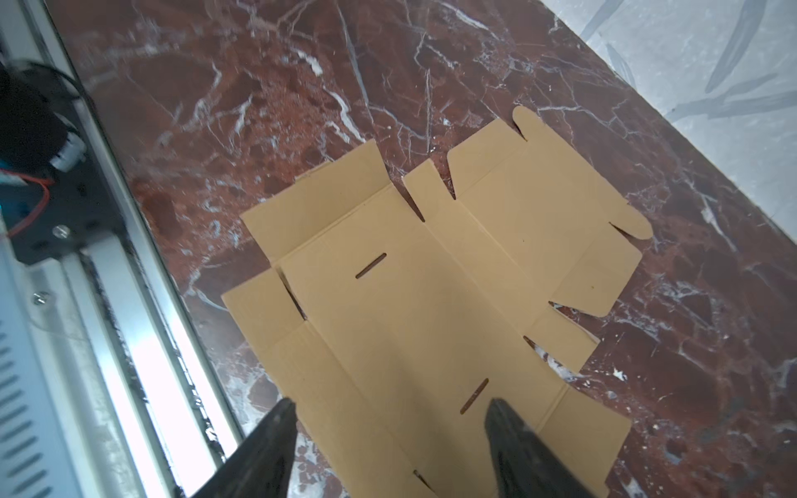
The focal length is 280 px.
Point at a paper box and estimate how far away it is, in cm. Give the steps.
Location: (421, 299)
Endpoints: (225, 302), (613, 302)
Size in the image = 613 − 225 = 388 px
Physical size ≈ 39.4 cm
Depth = focal length × physical size / size in the image = 280 × 39.4 / 388 = 28.4 cm
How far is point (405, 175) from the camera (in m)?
0.329
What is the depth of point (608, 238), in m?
0.347
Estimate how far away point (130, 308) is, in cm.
22.9
